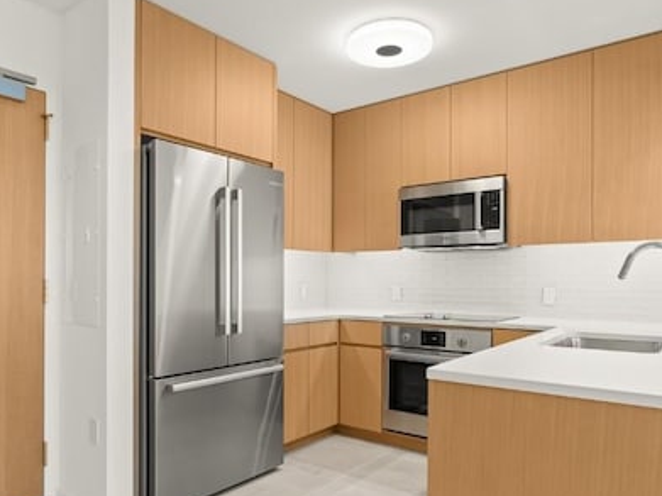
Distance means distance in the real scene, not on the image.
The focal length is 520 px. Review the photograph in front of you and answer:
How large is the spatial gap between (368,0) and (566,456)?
2341mm

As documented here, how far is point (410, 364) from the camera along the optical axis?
3603 millimetres

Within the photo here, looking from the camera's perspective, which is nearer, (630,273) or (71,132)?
(71,132)

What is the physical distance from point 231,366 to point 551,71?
107 inches

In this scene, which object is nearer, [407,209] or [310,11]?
[310,11]

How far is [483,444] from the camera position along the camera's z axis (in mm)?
1322

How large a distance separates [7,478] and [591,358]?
8.69 ft

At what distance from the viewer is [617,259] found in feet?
11.5

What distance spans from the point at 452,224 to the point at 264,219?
1.40 meters

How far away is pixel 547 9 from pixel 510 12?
0.61 feet

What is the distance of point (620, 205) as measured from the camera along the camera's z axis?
10.6ft

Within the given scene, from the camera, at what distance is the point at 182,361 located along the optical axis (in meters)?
2.58

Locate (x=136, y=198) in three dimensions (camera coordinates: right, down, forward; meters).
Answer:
(-0.96, -0.24, 2.55)

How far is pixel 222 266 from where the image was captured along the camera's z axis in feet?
9.15

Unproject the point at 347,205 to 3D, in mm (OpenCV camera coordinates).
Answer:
(133, -341, 4364)

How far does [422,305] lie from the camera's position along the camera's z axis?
14.0 feet

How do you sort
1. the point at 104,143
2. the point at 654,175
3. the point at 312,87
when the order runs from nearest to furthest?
1. the point at 104,143
2. the point at 654,175
3. the point at 312,87

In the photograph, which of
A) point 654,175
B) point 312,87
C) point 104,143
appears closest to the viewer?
point 104,143

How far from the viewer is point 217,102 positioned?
9.85 feet

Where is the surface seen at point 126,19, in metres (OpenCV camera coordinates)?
(-0.99, -1.09, 2.56)

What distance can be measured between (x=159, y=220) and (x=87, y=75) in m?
0.81

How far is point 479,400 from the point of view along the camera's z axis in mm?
1339
